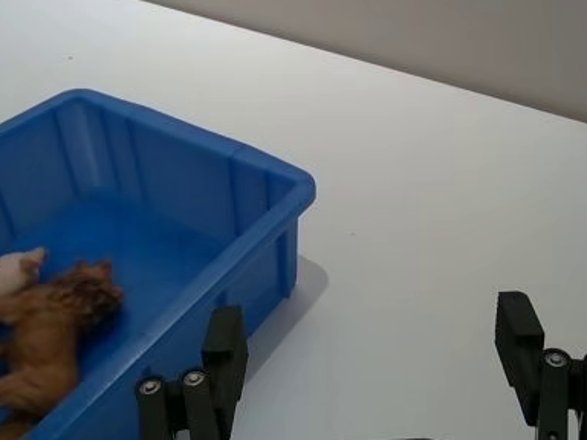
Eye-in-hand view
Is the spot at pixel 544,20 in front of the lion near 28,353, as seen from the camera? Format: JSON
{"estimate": false}
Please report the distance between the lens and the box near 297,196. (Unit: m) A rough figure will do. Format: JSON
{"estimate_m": 0.30}
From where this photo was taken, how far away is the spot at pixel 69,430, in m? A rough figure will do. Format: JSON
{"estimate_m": 0.21}
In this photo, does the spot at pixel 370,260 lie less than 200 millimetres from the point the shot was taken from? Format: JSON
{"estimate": false}
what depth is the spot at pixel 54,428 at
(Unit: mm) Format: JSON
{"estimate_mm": 212}
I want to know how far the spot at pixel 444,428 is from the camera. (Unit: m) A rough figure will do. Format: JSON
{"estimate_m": 0.29}
